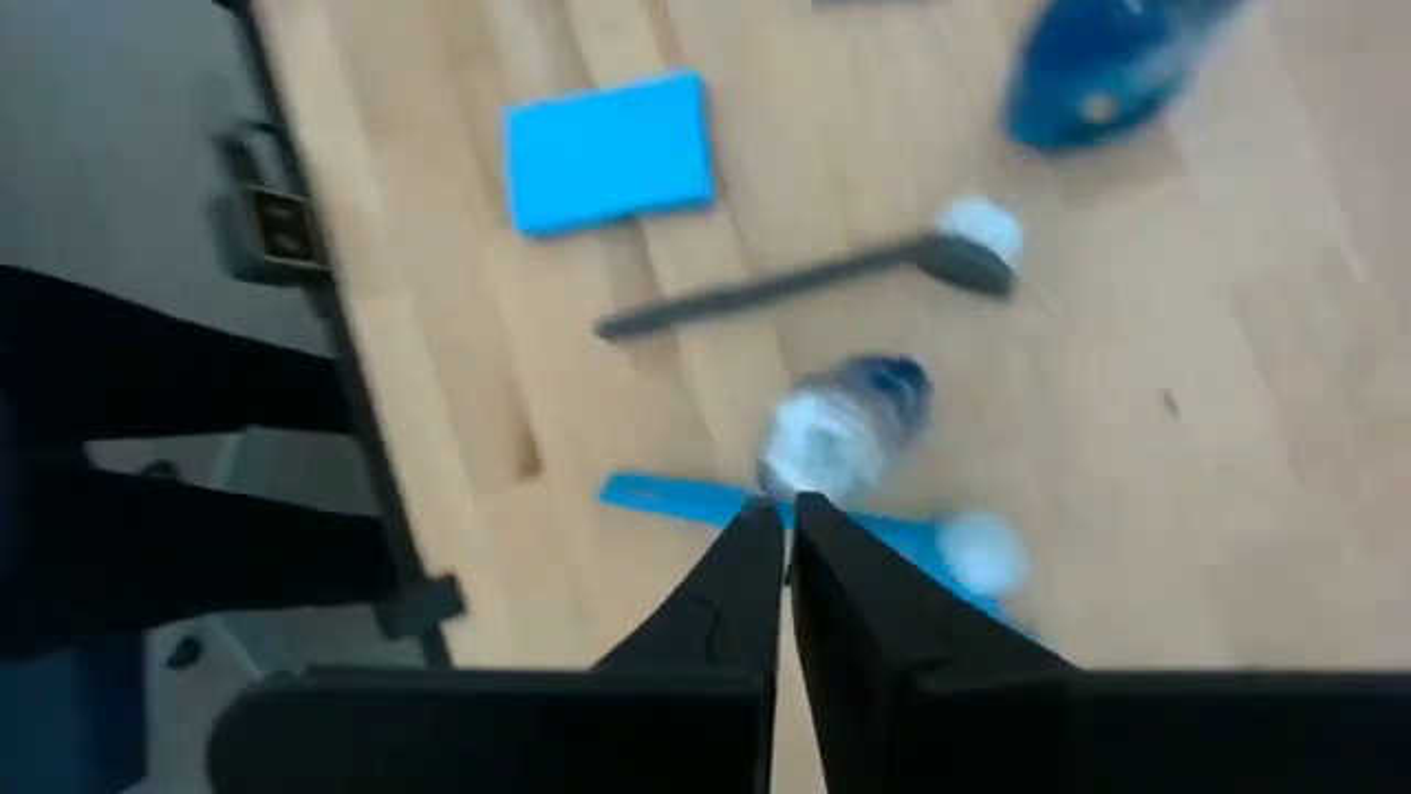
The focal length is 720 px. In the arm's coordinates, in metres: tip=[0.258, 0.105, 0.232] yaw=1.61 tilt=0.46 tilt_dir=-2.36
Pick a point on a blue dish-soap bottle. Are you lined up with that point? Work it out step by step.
Blue dish-soap bottle: at (1110, 56)
Going straight down, the gripper lands at: (844, 467)
Gap right in the picture: about 0.071 m
Gap up in the picture: about 0.123 m
Picture right, in the arm's axes = (cos(yaw), sin(yaw)) = (cos(1.61), sin(1.61)) = (-0.039, 0.999)
Picture up, in the arm's axes = (-sin(yaw), cos(yaw)) = (-0.999, -0.039)
Move = gap right * picture right + gap up * picture up = 0.071 * (-0.039, 0.999) + 0.123 * (-0.999, -0.039) = (-0.126, 0.066) m
Target = tip + move = (0.258, 0.105) + (-0.126, 0.066) = (0.132, 0.171) m
Length of the move = sqrt((-0.126)^2 + 0.066^2) = 0.142 m
Lined up (within 0.02 m)? 0.142 >= 0.02, so no
